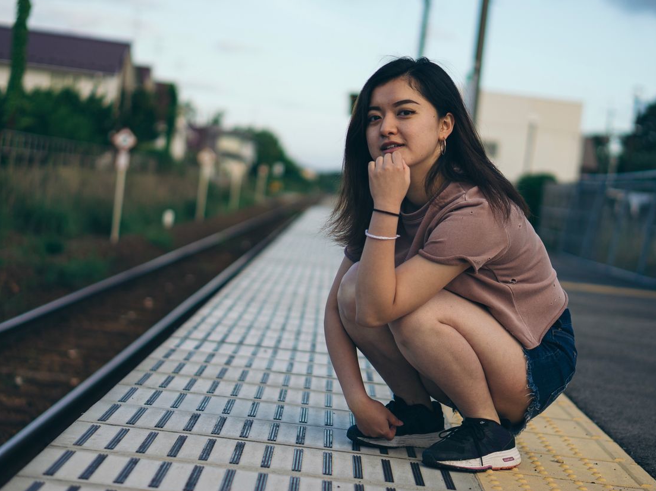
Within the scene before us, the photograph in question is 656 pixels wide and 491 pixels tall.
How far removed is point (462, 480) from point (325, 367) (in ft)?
6.51

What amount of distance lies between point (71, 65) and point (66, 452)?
1234 inches

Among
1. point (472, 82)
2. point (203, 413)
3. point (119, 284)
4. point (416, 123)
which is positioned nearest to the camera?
point (416, 123)

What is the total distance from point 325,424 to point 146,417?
827 mm

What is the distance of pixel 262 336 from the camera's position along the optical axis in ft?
18.5

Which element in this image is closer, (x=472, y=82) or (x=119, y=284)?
(x=119, y=284)

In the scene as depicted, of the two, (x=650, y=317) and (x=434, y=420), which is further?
(x=650, y=317)

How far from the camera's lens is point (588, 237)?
18.3 m

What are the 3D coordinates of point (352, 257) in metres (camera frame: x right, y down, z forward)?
(0.11, 0.05, 3.20)

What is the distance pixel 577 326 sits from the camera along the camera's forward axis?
25.0ft

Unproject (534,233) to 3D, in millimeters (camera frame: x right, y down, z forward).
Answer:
(849, -51, 2949)

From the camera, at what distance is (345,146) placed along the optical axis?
3.13 m

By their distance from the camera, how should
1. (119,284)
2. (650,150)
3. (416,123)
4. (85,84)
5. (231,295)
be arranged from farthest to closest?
1. (650,150)
2. (85,84)
3. (119,284)
4. (231,295)
5. (416,123)

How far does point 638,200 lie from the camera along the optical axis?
18.6 metres

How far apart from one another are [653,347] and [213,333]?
13.3ft

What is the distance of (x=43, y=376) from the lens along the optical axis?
564 centimetres

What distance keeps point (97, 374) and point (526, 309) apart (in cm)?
321

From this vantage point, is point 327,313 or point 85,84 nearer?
point 327,313

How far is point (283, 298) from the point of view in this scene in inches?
314

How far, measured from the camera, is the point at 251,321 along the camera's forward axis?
6314mm

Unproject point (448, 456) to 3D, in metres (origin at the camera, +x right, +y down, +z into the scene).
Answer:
(0.47, 0.83, 2.84)

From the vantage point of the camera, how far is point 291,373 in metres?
4.46

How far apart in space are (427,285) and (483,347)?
0.36 m
